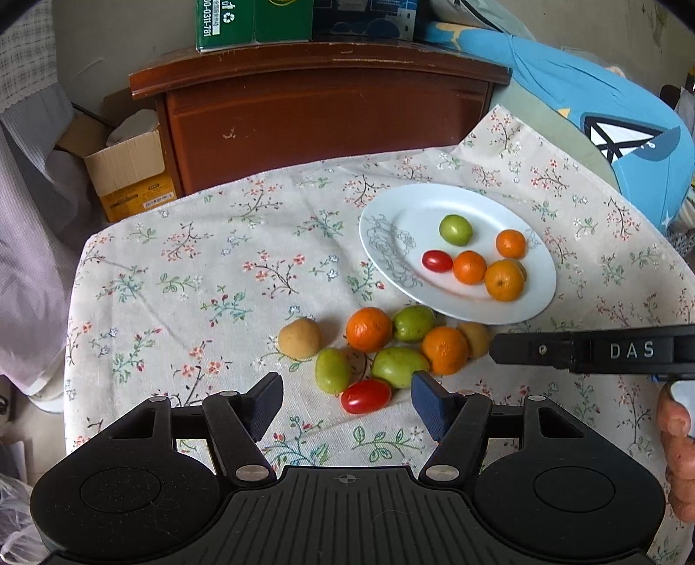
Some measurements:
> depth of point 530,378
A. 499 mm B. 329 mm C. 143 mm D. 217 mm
D. 217 mm
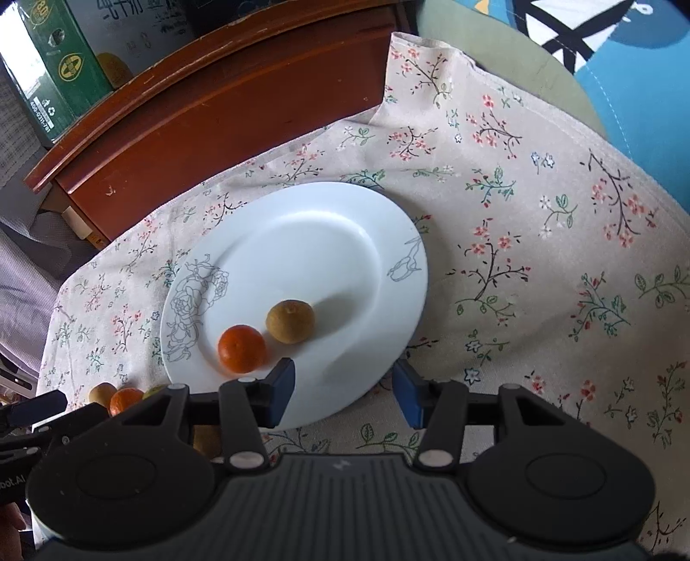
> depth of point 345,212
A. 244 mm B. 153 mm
A. 244 mm
